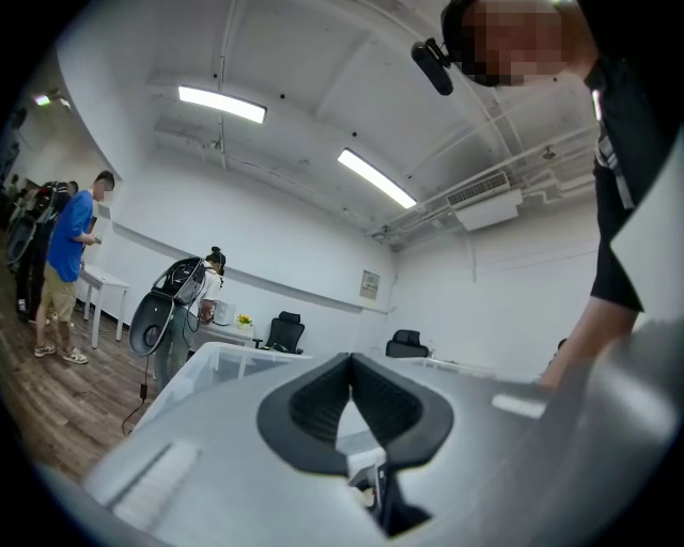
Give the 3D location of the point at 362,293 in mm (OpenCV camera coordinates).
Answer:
(347, 402, 3105)

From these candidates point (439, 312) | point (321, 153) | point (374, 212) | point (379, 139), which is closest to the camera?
point (379, 139)

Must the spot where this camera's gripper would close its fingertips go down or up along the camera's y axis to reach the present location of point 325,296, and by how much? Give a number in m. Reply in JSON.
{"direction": "down", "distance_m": 0.357}

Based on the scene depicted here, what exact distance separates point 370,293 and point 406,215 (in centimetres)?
166.8

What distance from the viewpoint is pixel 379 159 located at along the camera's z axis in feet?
6.572

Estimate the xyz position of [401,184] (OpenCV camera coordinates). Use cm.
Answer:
(89.2, -140.6, 229.6)

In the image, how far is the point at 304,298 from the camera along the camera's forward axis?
258.5 cm

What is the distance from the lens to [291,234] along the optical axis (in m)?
2.589

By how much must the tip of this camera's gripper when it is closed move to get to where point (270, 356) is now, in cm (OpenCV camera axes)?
(-14.6, 10.3, 15.6)

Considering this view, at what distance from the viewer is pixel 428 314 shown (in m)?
2.582

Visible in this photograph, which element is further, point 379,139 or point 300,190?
point 300,190

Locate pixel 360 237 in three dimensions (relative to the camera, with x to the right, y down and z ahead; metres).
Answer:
(0.324, -0.725, 3.272)

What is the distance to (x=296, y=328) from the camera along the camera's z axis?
2.194 metres

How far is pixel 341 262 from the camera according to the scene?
2.967 meters

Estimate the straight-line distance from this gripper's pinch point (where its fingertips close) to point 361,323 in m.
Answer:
3.084

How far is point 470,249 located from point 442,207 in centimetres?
82.8

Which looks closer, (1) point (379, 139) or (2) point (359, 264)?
(1) point (379, 139)

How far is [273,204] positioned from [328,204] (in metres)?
0.977

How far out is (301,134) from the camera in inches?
69.23

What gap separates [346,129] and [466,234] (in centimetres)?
248.0

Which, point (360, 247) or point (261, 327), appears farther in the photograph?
point (360, 247)

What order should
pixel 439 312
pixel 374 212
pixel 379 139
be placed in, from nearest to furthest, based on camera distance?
pixel 379 139 → pixel 439 312 → pixel 374 212

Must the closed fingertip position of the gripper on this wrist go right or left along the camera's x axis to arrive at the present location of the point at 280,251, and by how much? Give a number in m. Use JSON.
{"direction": "left", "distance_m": 1.042}

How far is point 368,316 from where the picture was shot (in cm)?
311.6

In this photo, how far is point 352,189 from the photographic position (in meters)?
2.610

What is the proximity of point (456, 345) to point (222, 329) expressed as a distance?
2974 millimetres

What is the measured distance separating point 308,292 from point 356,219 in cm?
165.8
